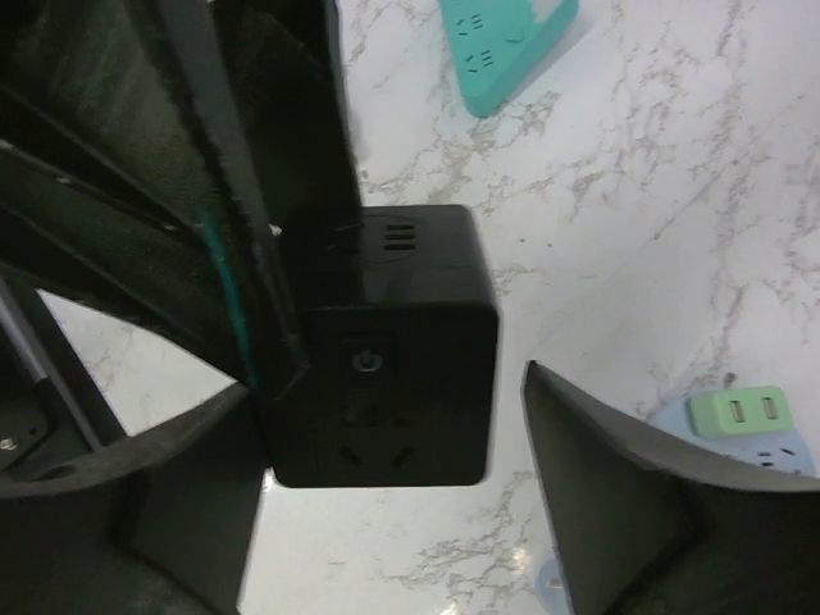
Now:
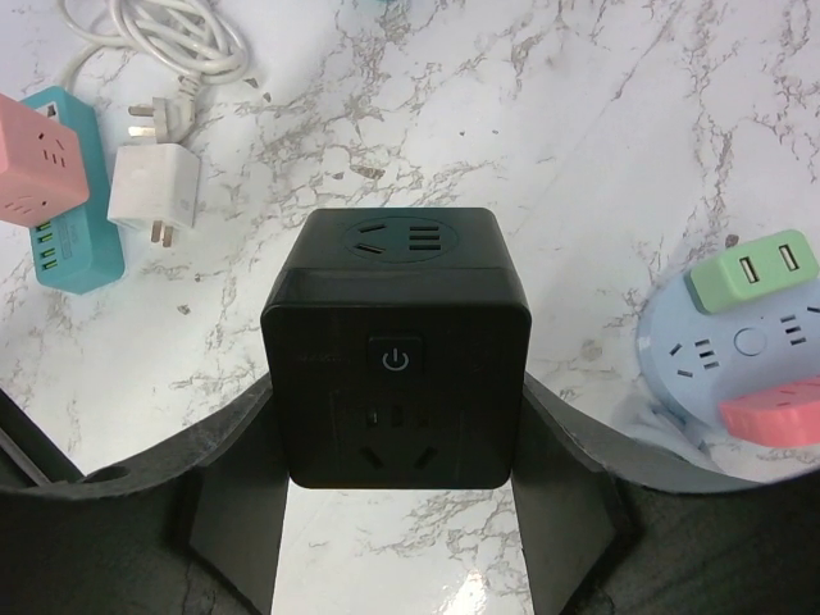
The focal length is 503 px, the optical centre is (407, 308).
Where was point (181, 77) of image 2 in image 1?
hidden
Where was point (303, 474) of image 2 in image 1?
on the gripper
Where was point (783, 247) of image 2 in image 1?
[765, 399]
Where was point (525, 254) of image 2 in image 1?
[557, 352]
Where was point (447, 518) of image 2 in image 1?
[452, 562]
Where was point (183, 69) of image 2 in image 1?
hidden
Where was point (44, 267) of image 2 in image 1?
hidden
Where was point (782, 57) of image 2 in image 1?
[794, 236]
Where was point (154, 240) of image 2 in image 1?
hidden
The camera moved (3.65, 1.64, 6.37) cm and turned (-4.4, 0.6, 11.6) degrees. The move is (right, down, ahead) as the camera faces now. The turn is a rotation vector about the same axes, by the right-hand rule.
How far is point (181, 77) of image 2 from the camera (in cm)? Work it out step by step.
Same point in image 1: hidden, so can't triangulate
Estimated depth ≈ 39.8 cm
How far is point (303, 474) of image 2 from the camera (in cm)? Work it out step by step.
Same point in image 1: it moves with the camera, so can't triangulate
Estimated depth ≈ 13.0 cm
